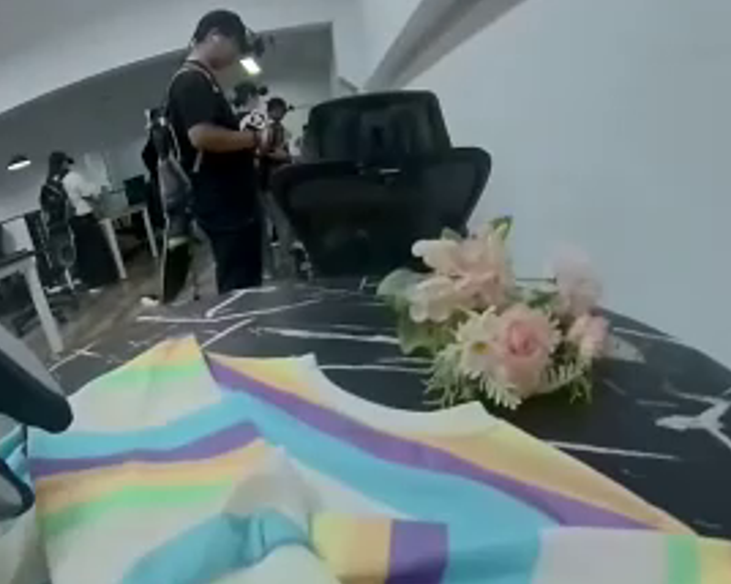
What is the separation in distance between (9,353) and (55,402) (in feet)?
0.125

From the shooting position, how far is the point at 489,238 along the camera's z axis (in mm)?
329

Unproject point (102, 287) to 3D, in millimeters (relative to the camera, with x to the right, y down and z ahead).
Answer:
(-2825, -182, 3973)

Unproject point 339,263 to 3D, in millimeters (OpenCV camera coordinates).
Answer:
(-74, -84, 1236)

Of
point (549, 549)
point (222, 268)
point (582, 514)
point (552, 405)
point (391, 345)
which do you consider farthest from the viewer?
point (222, 268)

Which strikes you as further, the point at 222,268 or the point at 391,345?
the point at 222,268

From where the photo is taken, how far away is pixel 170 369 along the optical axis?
0.325 meters

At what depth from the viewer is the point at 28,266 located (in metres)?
1.824

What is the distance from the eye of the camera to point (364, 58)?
3356 millimetres

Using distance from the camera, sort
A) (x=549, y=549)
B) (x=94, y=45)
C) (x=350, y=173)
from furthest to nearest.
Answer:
(x=94, y=45), (x=350, y=173), (x=549, y=549)

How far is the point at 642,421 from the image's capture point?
0.267m

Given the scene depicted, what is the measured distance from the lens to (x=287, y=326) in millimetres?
456

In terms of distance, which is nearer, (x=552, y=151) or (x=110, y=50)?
(x=552, y=151)

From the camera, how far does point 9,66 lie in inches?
120.71

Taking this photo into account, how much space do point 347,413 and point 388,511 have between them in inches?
3.57

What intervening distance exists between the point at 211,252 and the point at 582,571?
5.760 feet

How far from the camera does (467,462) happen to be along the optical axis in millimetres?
219

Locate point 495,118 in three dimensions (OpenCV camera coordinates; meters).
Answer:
(0.470, -0.626, 1.529)

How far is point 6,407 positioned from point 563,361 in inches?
14.38

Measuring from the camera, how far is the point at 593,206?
3.302ft

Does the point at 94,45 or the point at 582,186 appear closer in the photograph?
the point at 582,186

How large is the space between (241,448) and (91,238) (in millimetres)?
4717

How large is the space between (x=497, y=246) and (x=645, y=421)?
0.164m
